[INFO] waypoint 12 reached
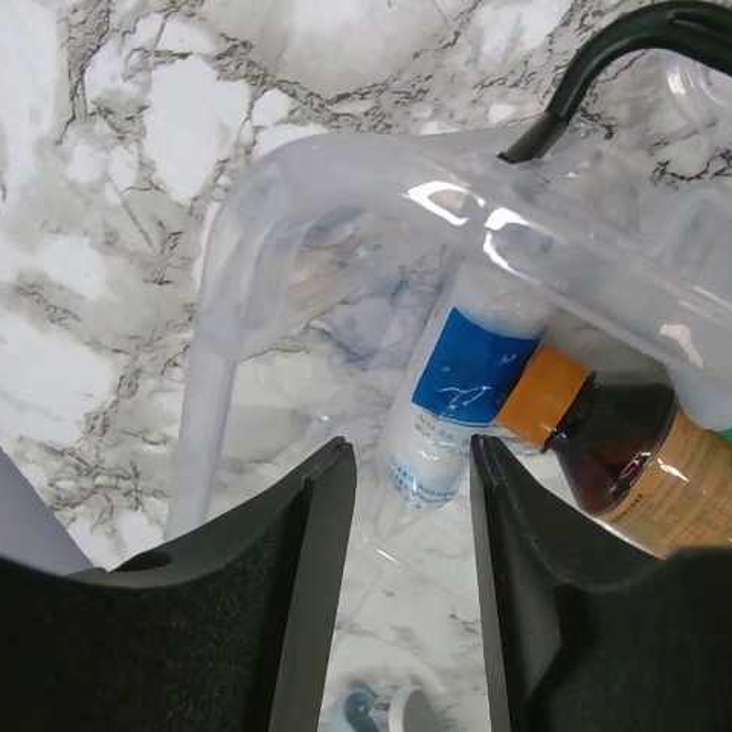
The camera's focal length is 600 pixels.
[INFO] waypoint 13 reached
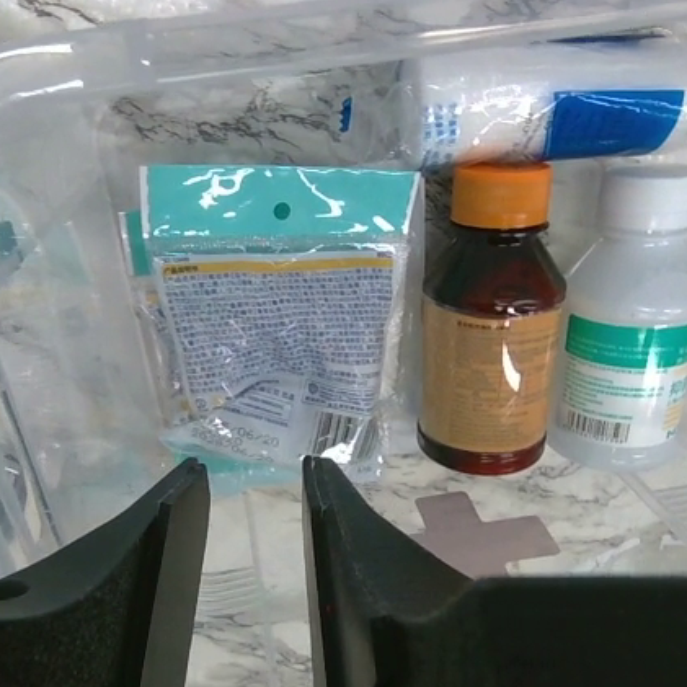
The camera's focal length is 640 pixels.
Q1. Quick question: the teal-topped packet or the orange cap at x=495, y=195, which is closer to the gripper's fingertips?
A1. teal-topped packet

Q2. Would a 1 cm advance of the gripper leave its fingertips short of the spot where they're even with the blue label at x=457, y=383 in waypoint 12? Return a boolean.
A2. true

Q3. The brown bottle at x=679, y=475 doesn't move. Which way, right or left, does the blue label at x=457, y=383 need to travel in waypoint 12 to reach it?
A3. right

